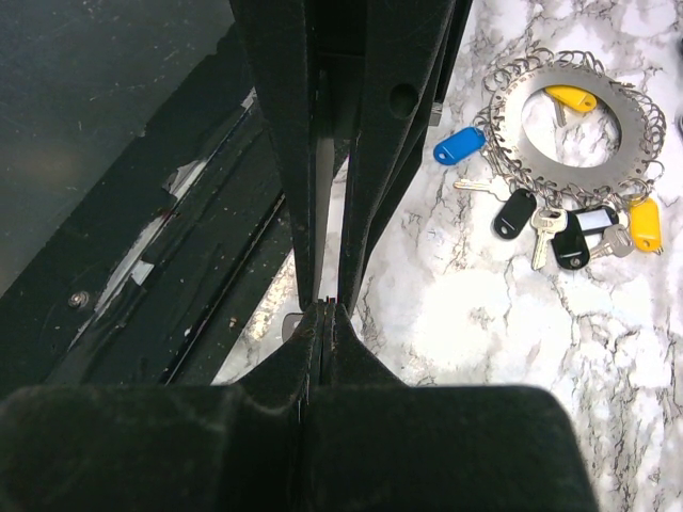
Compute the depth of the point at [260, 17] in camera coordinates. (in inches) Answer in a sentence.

The camera sees the point at [260, 17] at a depth of 4.1 inches.

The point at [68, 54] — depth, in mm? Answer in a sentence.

Measured from the camera, the point at [68, 54] is 355 millimetres away.

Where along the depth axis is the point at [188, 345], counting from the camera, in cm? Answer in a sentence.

In camera coordinates, the point at [188, 345] has a depth of 27.4 centimetres.

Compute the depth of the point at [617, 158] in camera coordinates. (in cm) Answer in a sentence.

The camera is separated from the point at [617, 158] by 34.4 centimetres.

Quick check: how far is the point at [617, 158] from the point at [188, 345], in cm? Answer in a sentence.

The actual distance between the point at [617, 158] and the point at [188, 345] is close to 36.5 centimetres.

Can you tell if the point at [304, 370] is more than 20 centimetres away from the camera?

no

